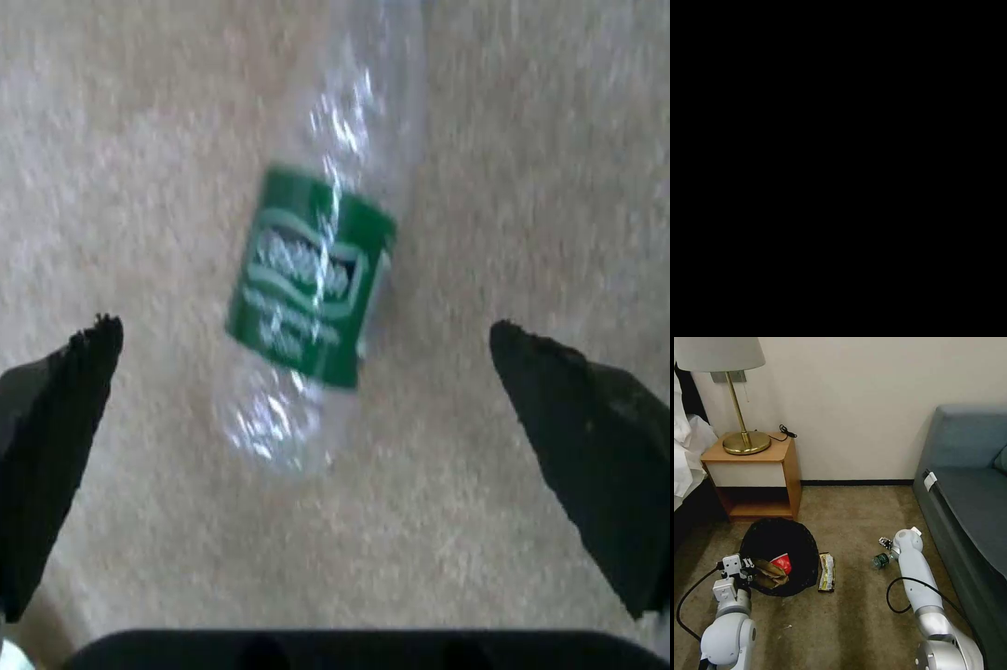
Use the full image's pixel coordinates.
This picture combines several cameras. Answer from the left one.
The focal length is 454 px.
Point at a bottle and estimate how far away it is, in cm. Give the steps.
Pixel: (312, 279)
Edges: (256, 210), (392, 247)
Size in pixels = sqrt((392 - 256)**2 + (247 - 210)**2) = 141 px
Real size ~ 5.5 cm
Distance from the camera = focal length * real size / size in pixels = 454 * 5.5 / 141 = 17.7 cm
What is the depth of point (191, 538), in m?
0.27
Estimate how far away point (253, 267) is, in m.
0.18
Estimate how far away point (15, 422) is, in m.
0.08
